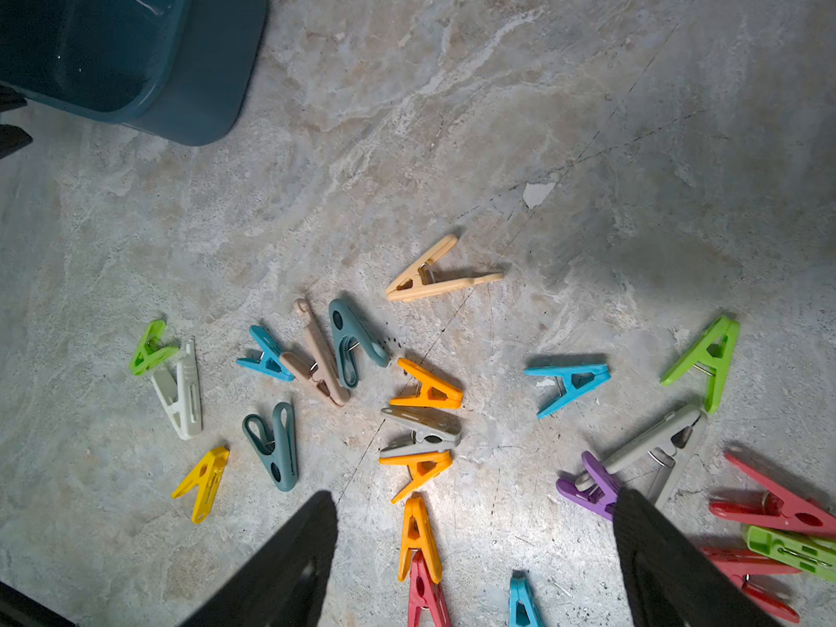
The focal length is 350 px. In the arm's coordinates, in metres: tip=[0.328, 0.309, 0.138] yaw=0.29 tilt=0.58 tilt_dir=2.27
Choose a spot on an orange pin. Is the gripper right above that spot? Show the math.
Orange pin: pixel (427, 391)
Where the gripper would land: (518, 410)
Offset right in the picture ≈ -0.056 m
Offset up in the picture ≈ 0.011 m
Picture right, in the arm's axes = (cos(yaw), sin(yaw)) = (cos(0.29), sin(0.29)) = (0.958, 0.286)
Picture up, in the arm's axes = (-sin(yaw), cos(yaw)) = (-0.286, 0.958)
Move = offset right · picture right + offset up · picture up = -0.056 · (0.958, 0.286) + 0.011 · (-0.286, 0.958) = (-0.057, -0.005) m
New position = tip + move = (0.328, 0.309) + (-0.057, -0.005) = (0.271, 0.304) m
Length of the move = √((-0.057)² + (-0.005)²) = 0.057 m
Lined up (within 0.02 m)? 0.057 ≥ 0.02, so no
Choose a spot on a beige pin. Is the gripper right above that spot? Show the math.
Beige pin: pixel (412, 276)
Where the gripper would land: (518, 410)
Offset right in the picture ≈ -0.065 m
Offset up in the picture ≈ 0.079 m
Picture right, in the arm's axes = (cos(yaw), sin(yaw)) = (cos(0.29), sin(0.29)) = (0.958, 0.286)
Picture up, in the arm's axes = (-sin(yaw), cos(yaw)) = (-0.286, 0.958)
Move = offset right · picture right + offset up · picture up = -0.065 · (0.958, 0.286) + 0.079 · (-0.286, 0.958) = (-0.085, 0.057) m
New position = tip + move = (0.328, 0.309) + (-0.085, 0.057) = (0.243, 0.366) m
Length of the move = √((-0.085)² + 0.057²) = 0.102 m
Lined up (within 0.02 m)? 0.102 ≥ 0.02, so no
